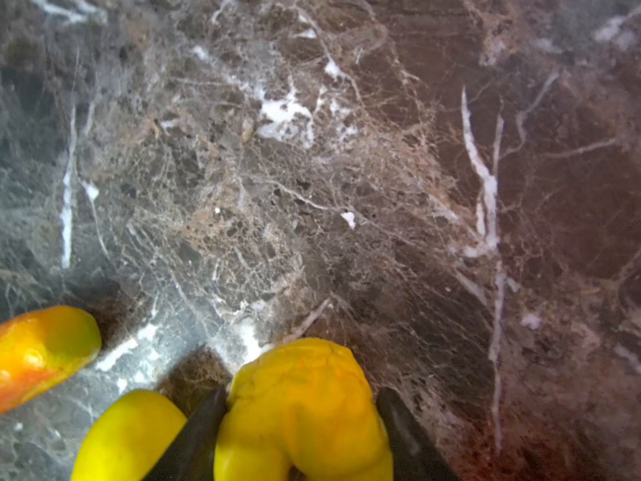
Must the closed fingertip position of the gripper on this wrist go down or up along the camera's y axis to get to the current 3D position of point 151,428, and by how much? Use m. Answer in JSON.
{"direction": "down", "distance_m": 0.020}

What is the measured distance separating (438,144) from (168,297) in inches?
6.30

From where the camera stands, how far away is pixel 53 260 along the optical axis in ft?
0.449

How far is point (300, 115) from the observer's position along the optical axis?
14.5cm

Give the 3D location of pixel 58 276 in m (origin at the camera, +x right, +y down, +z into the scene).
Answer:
(-0.144, 0.018, 0.137)

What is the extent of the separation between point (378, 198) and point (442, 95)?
0.060 metres

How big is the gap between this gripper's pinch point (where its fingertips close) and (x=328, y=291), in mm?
56

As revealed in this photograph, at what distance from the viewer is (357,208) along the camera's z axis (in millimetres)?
143

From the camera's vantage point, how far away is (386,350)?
0.456 ft

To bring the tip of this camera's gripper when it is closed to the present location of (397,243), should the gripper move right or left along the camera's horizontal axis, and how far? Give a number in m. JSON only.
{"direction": "right", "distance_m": 0.047}

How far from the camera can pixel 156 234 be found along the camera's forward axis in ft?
0.457

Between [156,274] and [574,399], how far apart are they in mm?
218

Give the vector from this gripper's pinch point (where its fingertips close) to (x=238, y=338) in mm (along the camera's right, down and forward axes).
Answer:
(-34, -5, 44)

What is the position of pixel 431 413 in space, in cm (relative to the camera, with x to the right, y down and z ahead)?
(5.4, 8.0, 13.8)

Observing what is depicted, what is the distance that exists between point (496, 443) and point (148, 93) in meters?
0.248

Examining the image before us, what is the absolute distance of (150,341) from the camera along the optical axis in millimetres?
136

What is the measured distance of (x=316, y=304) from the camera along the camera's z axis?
0.139 m

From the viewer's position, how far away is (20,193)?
0.139 metres

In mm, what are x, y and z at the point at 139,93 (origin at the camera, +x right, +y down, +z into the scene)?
(-101, -76, 144)

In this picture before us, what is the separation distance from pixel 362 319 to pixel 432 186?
0.239 feet

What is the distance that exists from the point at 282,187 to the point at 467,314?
0.111m

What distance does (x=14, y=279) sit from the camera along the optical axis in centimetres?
13.6
